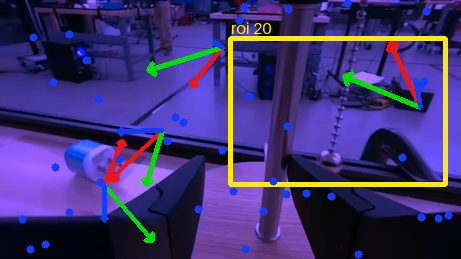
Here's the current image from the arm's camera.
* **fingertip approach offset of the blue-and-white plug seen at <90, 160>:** 3.5 inches
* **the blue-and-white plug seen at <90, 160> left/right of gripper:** left
